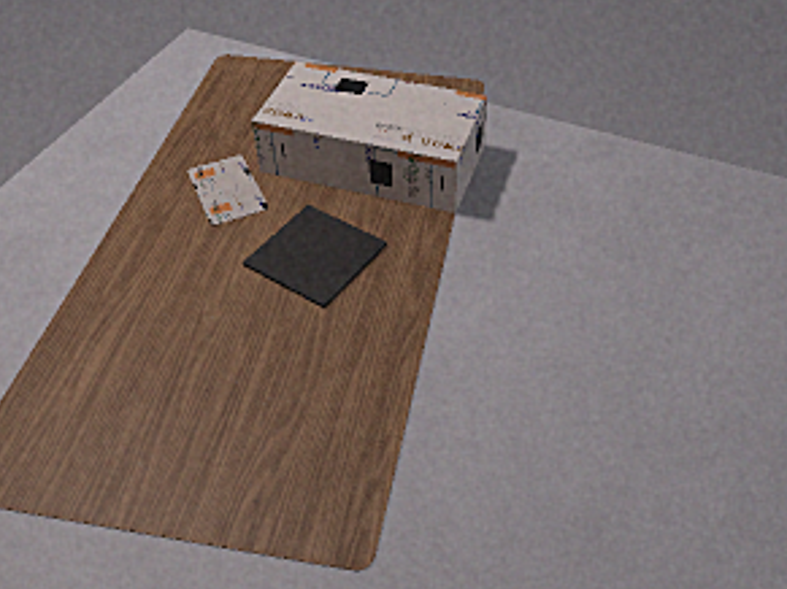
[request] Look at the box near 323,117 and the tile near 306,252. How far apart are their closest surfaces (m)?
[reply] 0.033 metres.
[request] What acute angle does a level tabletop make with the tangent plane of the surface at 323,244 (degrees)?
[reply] 0°.
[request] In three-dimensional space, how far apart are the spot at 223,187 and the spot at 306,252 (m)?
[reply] 0.125 metres.
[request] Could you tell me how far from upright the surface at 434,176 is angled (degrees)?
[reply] 0°.
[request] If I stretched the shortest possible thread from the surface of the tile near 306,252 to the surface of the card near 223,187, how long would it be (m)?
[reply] 0.030 metres.
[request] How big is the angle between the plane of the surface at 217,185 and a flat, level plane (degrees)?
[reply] 0°.
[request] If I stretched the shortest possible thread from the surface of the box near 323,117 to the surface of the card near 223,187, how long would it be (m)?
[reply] 0.008 metres.
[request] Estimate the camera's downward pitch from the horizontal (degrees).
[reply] 48°.
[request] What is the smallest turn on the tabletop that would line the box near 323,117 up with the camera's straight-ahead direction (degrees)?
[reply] 69°.
